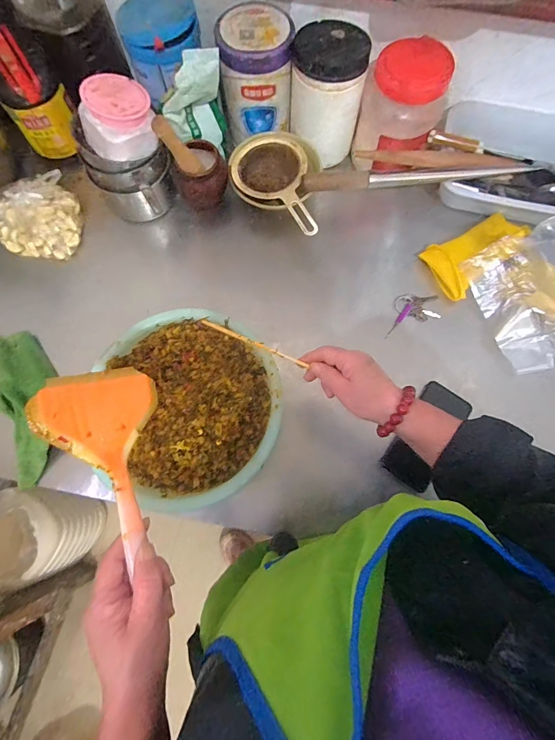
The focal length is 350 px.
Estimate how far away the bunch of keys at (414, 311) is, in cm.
62.5
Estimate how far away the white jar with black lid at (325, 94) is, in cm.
62.0
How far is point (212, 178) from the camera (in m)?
0.60
